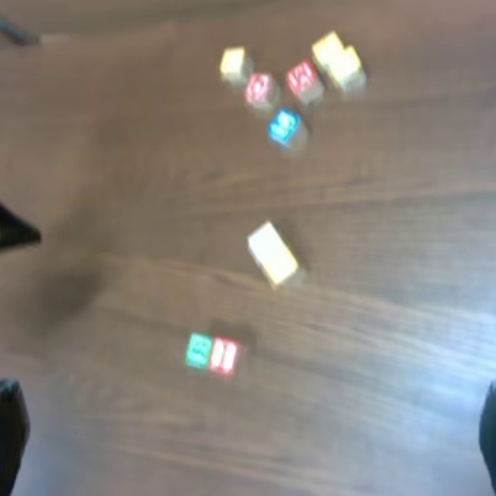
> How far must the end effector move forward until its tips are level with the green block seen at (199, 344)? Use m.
~0.326 metres
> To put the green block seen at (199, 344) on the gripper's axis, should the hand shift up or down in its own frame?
down
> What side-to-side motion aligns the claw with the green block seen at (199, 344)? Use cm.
left by 5.6 centimetres
